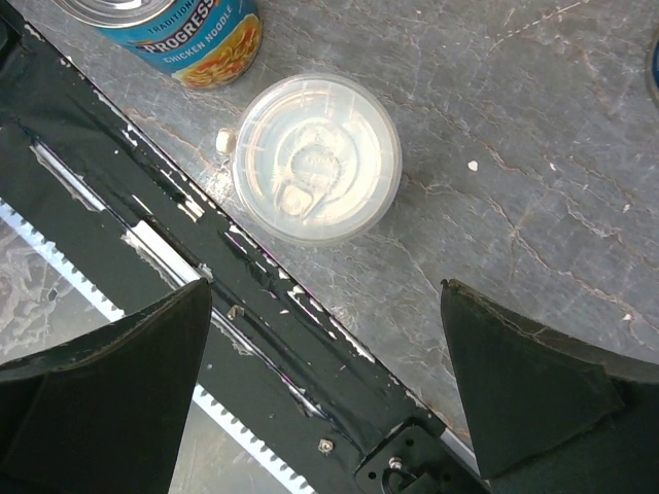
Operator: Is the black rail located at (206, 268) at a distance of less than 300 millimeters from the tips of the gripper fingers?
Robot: Yes
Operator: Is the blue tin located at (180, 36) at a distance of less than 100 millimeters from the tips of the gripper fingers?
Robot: No
